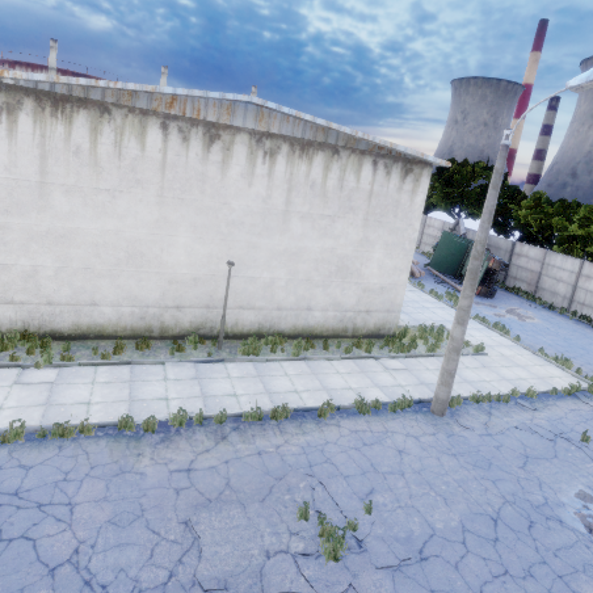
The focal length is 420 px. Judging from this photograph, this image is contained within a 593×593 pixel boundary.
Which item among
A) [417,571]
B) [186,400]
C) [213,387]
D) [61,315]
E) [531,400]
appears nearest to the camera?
[417,571]

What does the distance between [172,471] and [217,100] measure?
1103 centimetres

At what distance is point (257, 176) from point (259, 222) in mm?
1697

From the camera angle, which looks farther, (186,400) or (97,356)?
(97,356)

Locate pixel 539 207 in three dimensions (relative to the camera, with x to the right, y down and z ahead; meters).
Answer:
(19.49, -7.19, 32.71)

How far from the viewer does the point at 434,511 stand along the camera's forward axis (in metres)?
10.1

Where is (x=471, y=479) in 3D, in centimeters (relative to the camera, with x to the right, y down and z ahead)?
(450, 461, 1134)

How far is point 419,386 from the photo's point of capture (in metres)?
15.6

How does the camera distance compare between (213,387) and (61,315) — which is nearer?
(213,387)

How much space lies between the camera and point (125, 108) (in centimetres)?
1267

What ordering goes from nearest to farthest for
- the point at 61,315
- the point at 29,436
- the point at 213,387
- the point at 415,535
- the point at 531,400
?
the point at 415,535 < the point at 29,436 < the point at 213,387 < the point at 61,315 < the point at 531,400

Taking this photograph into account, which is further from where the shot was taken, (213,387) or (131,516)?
(213,387)

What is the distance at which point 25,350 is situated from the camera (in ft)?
44.9

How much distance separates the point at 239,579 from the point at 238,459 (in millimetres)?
2923

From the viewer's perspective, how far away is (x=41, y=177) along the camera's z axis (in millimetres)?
12650

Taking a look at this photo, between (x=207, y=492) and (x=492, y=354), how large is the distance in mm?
14863

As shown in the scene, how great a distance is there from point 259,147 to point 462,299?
8519 millimetres

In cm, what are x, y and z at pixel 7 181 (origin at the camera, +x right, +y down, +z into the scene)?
(-869, -350, 1241)

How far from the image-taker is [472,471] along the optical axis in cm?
1165

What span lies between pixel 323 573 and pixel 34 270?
11.9m

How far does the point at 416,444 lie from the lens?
12370mm

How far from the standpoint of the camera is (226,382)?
1382 cm

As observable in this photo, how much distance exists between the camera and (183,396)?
12.7 m
